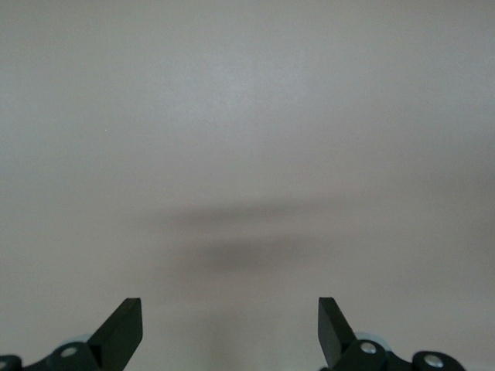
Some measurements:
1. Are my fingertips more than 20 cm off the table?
yes
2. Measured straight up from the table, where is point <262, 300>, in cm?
0.0 cm
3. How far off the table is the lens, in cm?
54.2 cm
